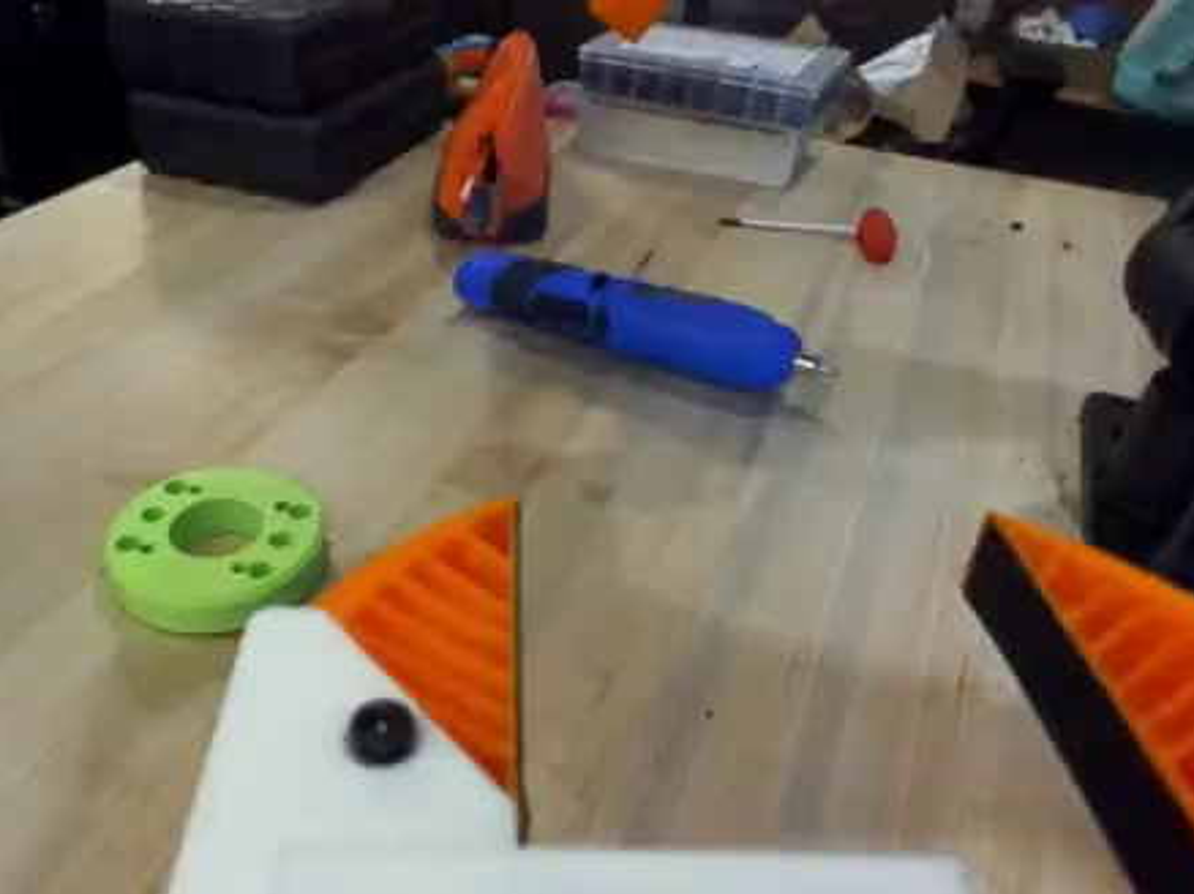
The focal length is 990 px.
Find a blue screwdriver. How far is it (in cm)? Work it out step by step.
Position in the image: (710, 339)
Opposite edges: (460, 267), (829, 373)
Size in pixels = sqrt((829 - 460)^2 + (373 - 267)^2) = 384 px
Actual size ≈ 22.3 cm
Depth = focal length * actual size / size in pixels = 990 * 22.3 / 384 = 57.5 cm
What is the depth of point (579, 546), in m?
0.44
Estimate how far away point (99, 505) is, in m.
0.45
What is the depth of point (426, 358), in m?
0.57
